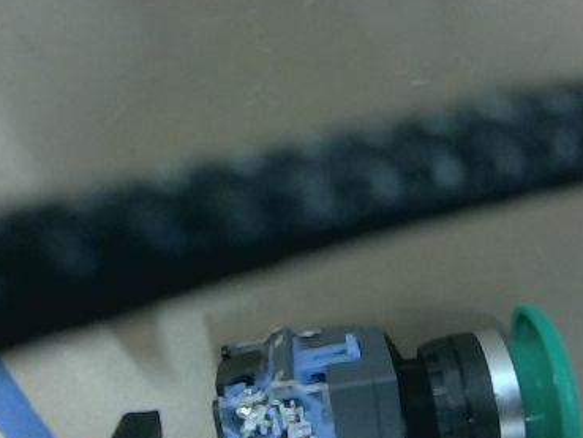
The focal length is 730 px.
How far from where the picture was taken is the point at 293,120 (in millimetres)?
171

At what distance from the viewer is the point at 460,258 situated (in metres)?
0.18

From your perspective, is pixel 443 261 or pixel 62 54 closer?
pixel 62 54

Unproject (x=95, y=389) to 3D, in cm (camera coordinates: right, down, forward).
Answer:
(-4.7, 4.1, 18.4)

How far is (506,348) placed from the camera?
0.16 meters

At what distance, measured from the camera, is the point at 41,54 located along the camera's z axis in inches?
6.39

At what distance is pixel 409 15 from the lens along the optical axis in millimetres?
166

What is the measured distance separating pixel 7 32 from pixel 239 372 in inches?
3.59

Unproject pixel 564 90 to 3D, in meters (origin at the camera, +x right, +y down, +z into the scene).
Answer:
(0.067, -0.031, 0.174)

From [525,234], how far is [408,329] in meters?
0.04

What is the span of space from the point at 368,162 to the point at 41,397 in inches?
3.82

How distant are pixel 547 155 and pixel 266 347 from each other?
83 millimetres

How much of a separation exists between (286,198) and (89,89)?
52 mm

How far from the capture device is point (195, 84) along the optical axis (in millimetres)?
167

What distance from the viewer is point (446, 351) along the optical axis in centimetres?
16.6

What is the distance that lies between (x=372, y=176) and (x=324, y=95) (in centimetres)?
2.3

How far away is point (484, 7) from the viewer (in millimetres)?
167

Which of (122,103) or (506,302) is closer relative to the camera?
(122,103)

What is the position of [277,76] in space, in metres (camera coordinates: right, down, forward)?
(-0.003, -0.033, 0.168)

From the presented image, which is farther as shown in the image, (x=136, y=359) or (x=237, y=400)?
(x=136, y=359)

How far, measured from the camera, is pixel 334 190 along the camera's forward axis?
176 millimetres
